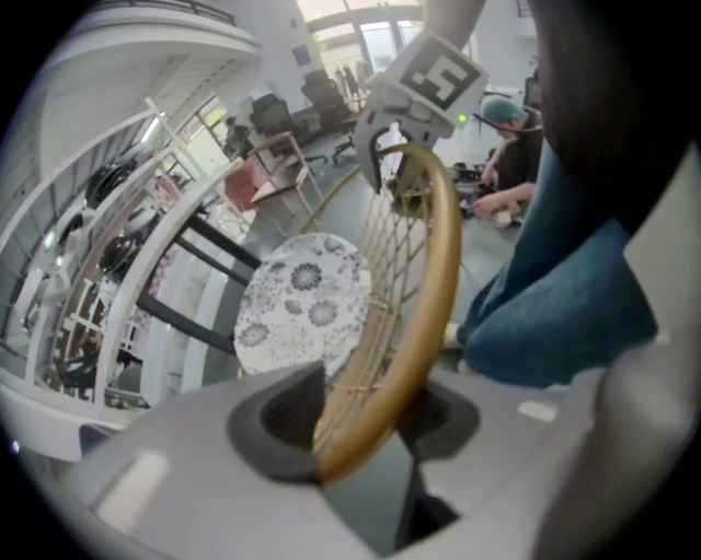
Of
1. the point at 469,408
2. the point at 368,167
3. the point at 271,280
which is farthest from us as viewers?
the point at 271,280

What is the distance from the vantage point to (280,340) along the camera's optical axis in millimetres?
369

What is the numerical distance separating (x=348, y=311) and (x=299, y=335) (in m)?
0.134

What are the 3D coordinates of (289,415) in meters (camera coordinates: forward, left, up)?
(0.070, 0.033, -0.071)

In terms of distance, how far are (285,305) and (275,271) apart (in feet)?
0.364

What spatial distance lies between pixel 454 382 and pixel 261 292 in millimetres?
481

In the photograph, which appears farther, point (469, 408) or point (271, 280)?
point (271, 280)

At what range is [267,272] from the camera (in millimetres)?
458

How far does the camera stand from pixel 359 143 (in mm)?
165

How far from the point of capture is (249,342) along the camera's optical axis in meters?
0.356

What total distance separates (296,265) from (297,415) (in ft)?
1.377

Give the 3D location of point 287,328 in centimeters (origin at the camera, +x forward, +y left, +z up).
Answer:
(38.9, 15.9, -11.9)

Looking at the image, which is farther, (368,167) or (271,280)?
(271,280)

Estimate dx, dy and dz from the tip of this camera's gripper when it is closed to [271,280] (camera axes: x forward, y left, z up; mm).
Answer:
(343, 241, 55)

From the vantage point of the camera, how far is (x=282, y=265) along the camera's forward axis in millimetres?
463

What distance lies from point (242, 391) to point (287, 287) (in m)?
0.408

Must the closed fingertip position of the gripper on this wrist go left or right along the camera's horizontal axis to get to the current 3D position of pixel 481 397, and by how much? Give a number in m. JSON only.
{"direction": "right", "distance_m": 0.046}

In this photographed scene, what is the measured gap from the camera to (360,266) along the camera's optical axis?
384 mm

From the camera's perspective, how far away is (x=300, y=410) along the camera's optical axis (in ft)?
0.255

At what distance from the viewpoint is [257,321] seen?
0.396 m

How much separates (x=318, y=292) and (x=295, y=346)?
0.142 meters

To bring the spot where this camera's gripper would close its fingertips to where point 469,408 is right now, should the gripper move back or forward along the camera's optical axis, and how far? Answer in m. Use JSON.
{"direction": "back", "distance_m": 0.063}

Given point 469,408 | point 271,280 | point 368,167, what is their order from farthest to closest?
point 271,280 > point 368,167 > point 469,408

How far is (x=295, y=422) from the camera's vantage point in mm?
74

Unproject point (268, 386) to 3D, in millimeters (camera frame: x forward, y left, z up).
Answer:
(66, 39, -50)

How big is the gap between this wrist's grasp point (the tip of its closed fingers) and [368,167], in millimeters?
217
